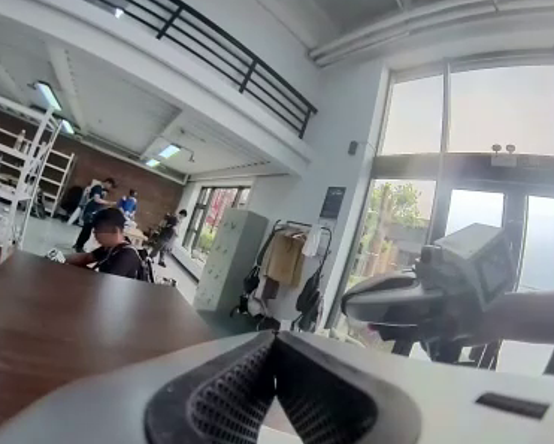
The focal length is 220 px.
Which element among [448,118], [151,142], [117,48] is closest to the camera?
[117,48]

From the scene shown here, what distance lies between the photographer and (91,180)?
523.2 cm

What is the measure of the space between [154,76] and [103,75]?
1.288m

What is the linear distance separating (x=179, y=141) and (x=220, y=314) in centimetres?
334.1

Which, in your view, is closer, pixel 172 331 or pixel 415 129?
pixel 172 331

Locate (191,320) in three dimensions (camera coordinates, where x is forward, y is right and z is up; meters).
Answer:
(0.842, -0.343, -0.402)

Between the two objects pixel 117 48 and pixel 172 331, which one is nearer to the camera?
pixel 172 331

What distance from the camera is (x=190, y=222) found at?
19.691 ft

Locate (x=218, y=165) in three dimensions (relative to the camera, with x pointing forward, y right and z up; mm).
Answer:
(5106, -1364, 1336)

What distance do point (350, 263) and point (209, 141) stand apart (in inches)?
124.13

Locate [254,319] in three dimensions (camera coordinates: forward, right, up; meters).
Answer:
(3.288, -0.336, -1.486)

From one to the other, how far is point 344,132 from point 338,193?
1.021m

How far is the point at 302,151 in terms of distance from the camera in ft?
11.143

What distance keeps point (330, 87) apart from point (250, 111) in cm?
193.5

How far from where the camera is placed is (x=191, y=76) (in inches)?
87.32

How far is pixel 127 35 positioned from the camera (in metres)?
1.683

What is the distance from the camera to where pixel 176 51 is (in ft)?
6.728

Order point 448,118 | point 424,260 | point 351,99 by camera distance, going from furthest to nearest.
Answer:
point 351,99, point 448,118, point 424,260

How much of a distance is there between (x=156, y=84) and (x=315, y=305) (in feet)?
9.746

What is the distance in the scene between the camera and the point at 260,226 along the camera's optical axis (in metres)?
3.675

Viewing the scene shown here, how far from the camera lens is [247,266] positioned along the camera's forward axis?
3601 millimetres

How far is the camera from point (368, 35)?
290.1 centimetres

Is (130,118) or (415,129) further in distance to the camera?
(130,118)
